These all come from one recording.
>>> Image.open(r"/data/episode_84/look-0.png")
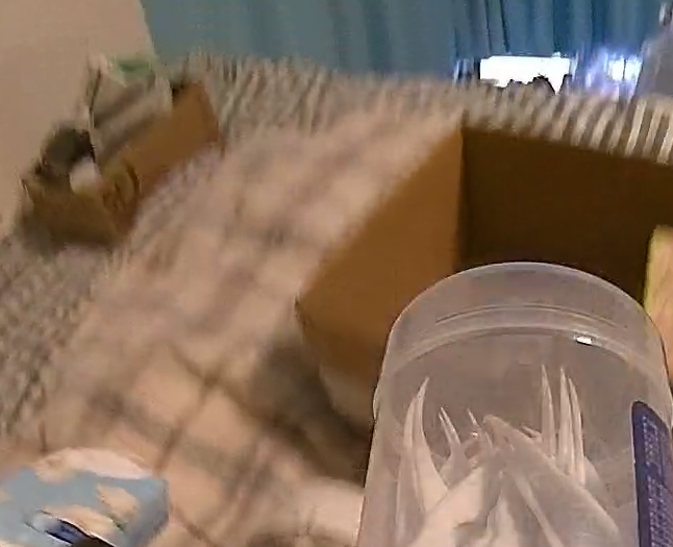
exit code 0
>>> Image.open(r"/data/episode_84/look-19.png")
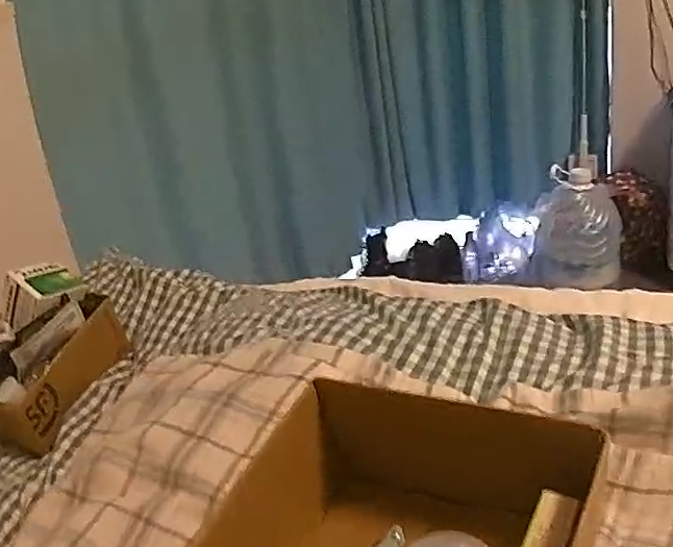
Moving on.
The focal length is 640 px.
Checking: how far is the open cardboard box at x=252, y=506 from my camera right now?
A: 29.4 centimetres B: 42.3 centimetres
B: 42.3 centimetres
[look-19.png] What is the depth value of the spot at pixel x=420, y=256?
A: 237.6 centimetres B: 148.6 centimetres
A: 237.6 centimetres
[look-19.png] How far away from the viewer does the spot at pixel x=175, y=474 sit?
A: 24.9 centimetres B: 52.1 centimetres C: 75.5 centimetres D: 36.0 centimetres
B: 52.1 centimetres
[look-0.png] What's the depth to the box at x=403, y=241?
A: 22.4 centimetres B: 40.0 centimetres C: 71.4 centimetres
B: 40.0 centimetres
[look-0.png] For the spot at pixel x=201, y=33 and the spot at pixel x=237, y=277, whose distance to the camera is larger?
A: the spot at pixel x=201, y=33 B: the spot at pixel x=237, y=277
A: the spot at pixel x=201, y=33
